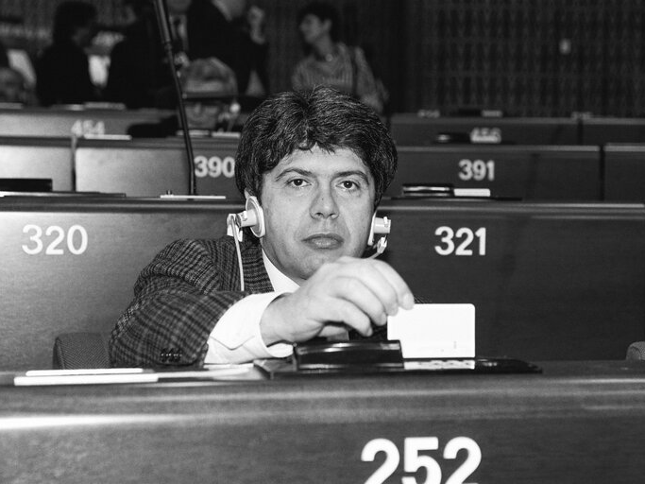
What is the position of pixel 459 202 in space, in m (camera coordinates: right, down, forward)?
(0.30, -0.09, 3.89)

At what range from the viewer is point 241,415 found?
1.31m

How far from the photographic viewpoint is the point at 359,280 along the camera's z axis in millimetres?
1719

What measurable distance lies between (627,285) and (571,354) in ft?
0.63

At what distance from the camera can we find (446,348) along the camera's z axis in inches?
63.5

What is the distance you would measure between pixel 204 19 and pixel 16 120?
1540 millimetres

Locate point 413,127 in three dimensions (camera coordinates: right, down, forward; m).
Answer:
(0.46, -0.58, 9.03)

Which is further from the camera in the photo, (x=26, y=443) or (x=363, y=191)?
(x=363, y=191)

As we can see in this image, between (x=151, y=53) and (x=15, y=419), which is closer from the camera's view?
(x=15, y=419)

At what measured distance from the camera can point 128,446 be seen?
1287 mm

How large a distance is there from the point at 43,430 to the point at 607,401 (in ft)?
1.43

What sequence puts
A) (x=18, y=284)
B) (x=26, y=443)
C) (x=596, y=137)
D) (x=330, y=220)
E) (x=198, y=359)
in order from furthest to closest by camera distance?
(x=596, y=137) → (x=18, y=284) → (x=330, y=220) → (x=198, y=359) → (x=26, y=443)

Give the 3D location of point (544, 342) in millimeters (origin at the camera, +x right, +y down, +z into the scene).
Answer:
(464, 210, 3729)

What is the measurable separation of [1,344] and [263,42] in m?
10.2

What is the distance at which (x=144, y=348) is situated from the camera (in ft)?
7.46

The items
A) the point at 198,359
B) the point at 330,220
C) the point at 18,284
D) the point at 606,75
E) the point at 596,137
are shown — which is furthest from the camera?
the point at 606,75

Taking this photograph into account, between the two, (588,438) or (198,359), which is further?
(198,359)

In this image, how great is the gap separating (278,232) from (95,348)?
0.36 meters

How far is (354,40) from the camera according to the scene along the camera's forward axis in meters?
14.3

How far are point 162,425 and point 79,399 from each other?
0.06 meters

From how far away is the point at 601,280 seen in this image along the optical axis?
3.75 metres

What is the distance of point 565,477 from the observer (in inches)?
54.1

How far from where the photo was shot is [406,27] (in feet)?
53.5
